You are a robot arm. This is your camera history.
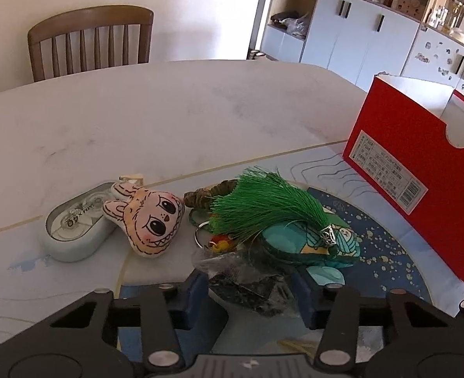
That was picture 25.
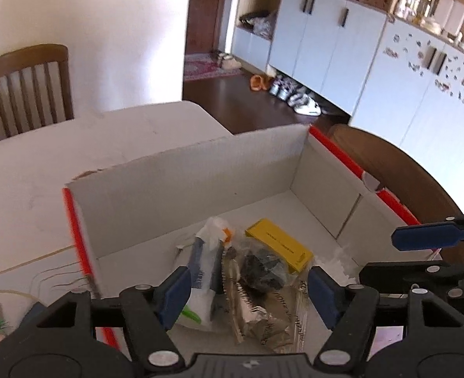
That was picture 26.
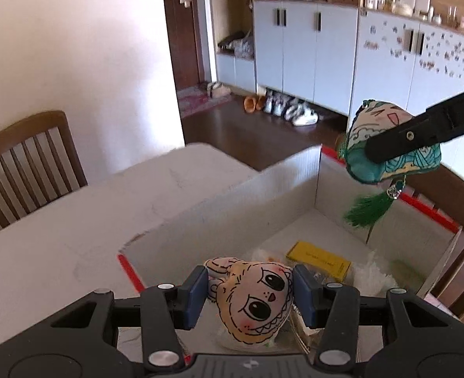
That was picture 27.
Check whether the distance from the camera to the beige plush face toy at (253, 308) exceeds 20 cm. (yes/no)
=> no
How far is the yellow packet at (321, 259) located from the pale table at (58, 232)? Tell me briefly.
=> Just about 41.5 cm.
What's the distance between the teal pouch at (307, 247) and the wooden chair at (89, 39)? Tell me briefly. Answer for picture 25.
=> Looks like 104.8 cm.
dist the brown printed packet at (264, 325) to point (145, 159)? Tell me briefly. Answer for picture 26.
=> Around 17.8 cm.
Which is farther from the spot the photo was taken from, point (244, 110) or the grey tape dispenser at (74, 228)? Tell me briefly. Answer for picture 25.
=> That would be point (244, 110).
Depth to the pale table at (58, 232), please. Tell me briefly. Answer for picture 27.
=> I'd estimate 43.1 cm.
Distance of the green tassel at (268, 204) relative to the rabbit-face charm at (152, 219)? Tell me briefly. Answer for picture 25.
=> Approximately 7.7 cm.
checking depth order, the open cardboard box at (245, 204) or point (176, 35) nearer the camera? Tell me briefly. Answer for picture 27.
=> Should be the open cardboard box at (245, 204).
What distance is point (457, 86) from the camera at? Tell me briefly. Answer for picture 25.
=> 136.9 cm.
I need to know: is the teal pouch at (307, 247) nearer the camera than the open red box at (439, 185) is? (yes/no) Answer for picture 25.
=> yes
